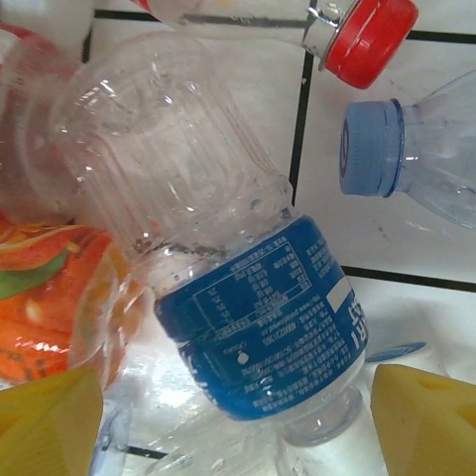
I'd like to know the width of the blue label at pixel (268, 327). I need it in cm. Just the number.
5.8
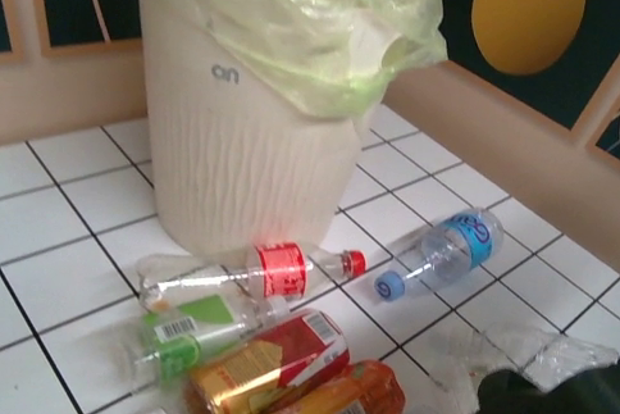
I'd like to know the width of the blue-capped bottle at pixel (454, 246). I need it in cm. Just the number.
6.8
